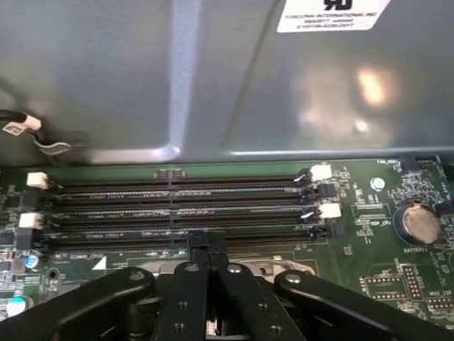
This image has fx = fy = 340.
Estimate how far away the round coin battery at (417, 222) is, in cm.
18.2
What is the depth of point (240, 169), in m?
0.193
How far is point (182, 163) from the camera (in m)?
0.194
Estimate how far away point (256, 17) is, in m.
0.100
